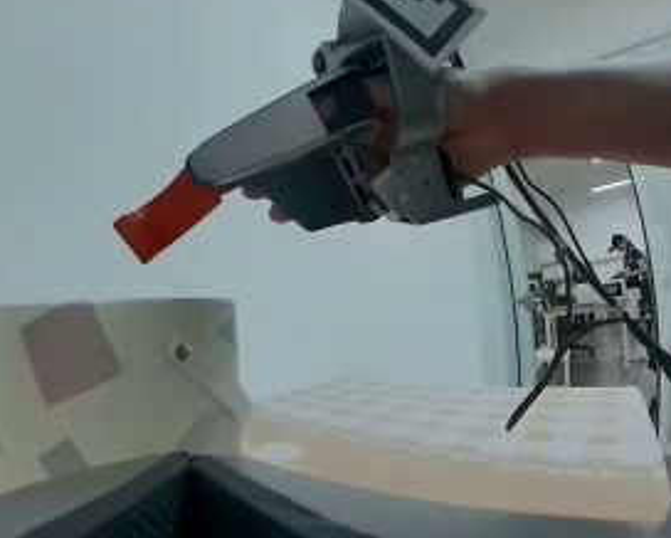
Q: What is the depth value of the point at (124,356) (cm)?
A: 15.6 centimeters
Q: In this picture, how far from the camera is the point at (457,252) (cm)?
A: 186.8 centimeters
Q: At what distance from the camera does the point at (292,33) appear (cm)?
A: 105.7 centimeters
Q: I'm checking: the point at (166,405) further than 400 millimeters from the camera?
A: no
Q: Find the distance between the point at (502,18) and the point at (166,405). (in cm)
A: 351.6 centimeters
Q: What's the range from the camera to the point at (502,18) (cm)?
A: 268.3 centimeters
